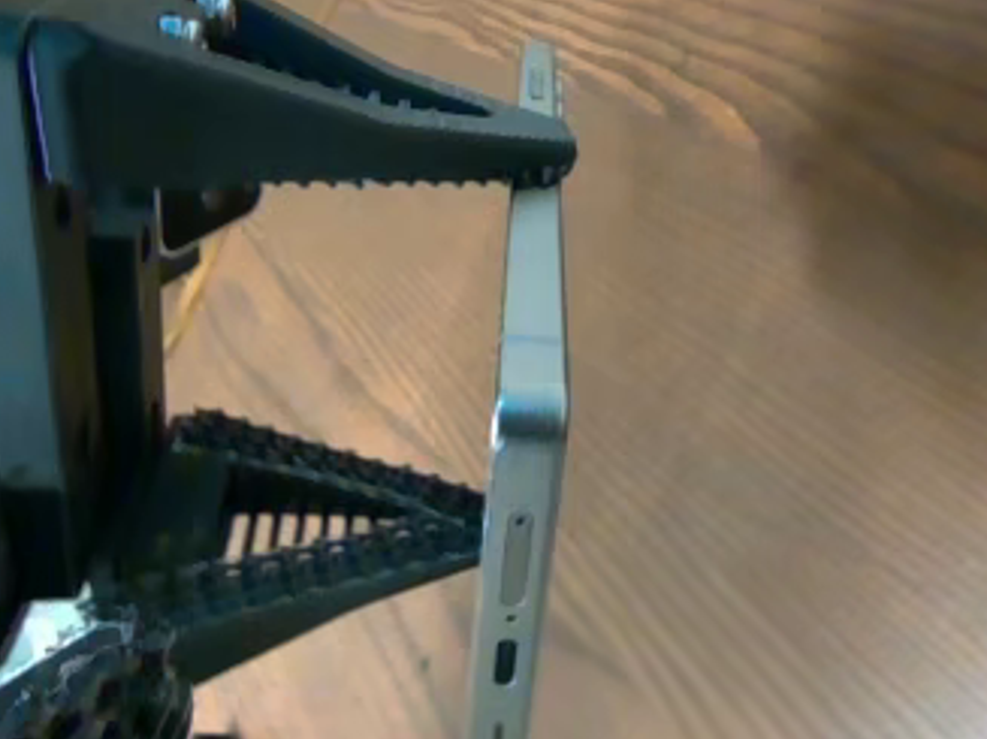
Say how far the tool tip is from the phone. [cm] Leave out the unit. 3.6
